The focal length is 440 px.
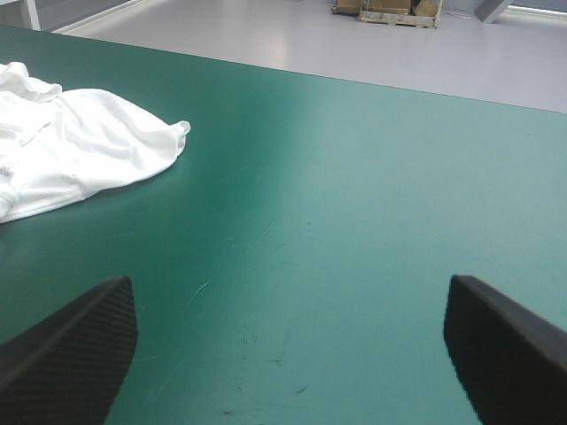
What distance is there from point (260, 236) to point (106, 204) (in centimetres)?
14.0

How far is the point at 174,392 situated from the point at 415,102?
0.53 m

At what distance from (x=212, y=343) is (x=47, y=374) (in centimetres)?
20.9

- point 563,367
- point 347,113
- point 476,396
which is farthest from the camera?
point 347,113

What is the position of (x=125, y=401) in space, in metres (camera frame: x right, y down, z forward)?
(-0.087, 0.117, 0.245)

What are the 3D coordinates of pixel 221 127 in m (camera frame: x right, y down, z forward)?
(-0.074, -0.077, 0.527)

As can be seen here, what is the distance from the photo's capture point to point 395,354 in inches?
11.27

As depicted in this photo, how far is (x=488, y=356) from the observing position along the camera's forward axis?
0.10 m

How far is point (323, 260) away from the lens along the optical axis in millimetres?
353

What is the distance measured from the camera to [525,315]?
0.10 meters

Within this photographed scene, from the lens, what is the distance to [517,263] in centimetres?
37.2

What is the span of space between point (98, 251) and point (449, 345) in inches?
11.35

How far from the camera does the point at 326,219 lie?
398 mm

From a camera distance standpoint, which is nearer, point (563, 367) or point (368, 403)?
point (563, 367)

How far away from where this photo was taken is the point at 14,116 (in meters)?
0.45

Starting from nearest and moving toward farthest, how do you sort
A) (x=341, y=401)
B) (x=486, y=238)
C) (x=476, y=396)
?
1. (x=476, y=396)
2. (x=341, y=401)
3. (x=486, y=238)

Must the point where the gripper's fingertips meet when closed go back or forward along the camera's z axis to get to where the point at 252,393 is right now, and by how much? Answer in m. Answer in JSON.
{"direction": "forward", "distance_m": 0.134}

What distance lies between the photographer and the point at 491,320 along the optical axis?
9.8 cm

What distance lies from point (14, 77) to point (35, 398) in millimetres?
499

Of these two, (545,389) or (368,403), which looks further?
(368,403)

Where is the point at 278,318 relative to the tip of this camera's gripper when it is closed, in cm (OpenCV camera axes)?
(-0.4, 5.5, 18.0)

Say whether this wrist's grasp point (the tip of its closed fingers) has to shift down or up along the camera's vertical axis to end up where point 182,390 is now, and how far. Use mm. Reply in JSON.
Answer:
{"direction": "down", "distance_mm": 82}

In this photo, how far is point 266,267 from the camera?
341 millimetres

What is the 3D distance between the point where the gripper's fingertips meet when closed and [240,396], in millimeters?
159

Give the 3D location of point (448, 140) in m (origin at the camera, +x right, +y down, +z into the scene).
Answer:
(0.209, -0.065, 0.554)

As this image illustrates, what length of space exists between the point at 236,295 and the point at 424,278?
0.15m

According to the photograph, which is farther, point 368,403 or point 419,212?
point 419,212
